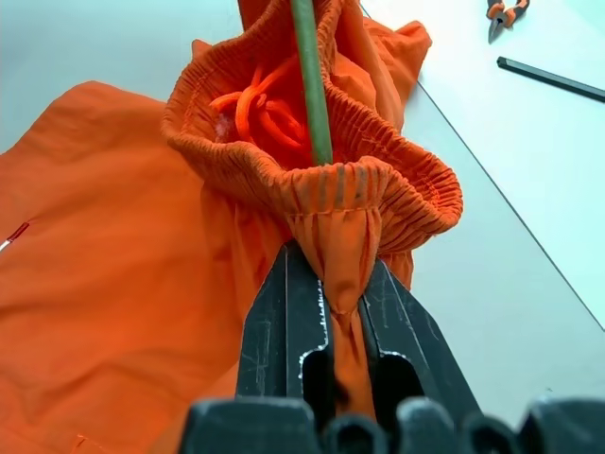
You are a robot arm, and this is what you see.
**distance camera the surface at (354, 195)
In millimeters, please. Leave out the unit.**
70

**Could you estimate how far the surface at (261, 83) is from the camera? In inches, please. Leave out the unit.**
4.8

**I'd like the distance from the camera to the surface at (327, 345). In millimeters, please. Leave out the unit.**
61

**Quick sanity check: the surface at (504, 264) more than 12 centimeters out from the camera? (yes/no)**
Yes

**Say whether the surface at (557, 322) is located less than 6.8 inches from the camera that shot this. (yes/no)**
No

